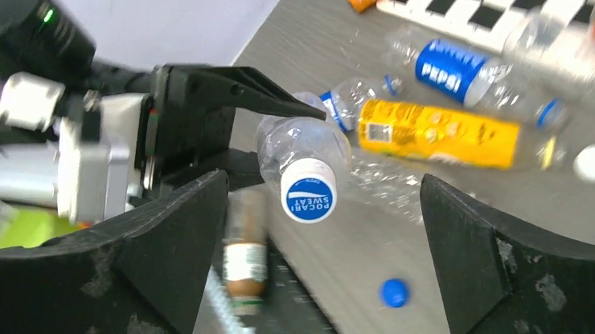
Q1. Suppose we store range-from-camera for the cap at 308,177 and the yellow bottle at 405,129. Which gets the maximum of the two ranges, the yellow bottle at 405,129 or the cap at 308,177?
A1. The yellow bottle.

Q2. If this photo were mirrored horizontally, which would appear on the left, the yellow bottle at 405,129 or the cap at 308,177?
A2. The yellow bottle.

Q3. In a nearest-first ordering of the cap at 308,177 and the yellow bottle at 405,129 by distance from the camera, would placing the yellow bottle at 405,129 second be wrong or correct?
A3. Correct.

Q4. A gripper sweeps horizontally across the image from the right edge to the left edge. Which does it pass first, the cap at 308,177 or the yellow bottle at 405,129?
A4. The yellow bottle.

